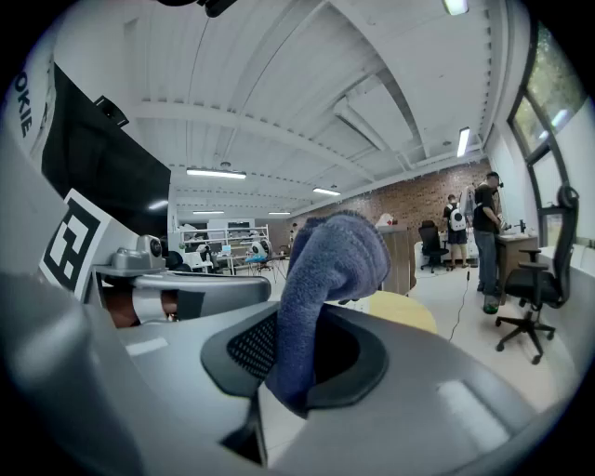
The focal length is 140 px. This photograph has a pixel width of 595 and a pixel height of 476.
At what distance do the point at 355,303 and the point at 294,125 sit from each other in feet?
8.25

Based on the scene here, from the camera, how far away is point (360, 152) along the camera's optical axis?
2796 mm

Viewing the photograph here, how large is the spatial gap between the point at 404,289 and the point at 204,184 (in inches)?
194.23

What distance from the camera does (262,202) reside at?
5.23 meters

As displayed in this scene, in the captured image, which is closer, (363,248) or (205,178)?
(363,248)

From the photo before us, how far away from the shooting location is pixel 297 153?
2.77 m

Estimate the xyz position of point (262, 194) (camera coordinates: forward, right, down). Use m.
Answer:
(4.913, -1.328, -1.418)

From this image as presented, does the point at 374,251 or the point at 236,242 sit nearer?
the point at 374,251

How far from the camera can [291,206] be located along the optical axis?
5.72 metres

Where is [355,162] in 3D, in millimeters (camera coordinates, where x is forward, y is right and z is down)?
(3234, 1452, -1838)

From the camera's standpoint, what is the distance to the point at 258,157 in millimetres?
2718

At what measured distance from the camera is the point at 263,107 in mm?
1516

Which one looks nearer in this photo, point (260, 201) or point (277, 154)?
point (277, 154)

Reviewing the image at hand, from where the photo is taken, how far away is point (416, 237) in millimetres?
3189

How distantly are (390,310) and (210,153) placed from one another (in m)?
3.34

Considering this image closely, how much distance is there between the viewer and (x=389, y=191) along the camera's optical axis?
3802 mm

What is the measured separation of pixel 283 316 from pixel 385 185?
16.185 ft
